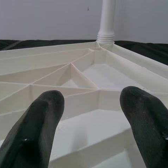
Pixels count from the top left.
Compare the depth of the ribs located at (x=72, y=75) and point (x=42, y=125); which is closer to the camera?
Point (x=42, y=125)
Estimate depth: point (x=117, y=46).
36.5cm
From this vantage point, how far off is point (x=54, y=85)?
22.4cm
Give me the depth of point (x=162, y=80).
21.5cm
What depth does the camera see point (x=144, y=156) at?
7.2cm
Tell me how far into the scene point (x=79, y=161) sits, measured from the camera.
11.6cm
